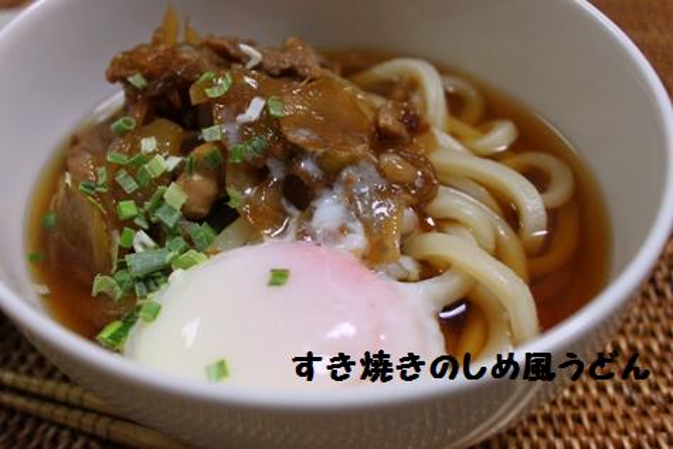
The simmered beef slice at pixel (x=272, y=57) lies at a distance from the green onion slice at pixel (x=148, y=261) of about 6 cm.
From one end to the other, the green onion slice at pixel (x=148, y=261) is roughly 1 cm.
Looking through the camera, the simmered beef slice at pixel (x=272, y=57) is about 32 cm away.
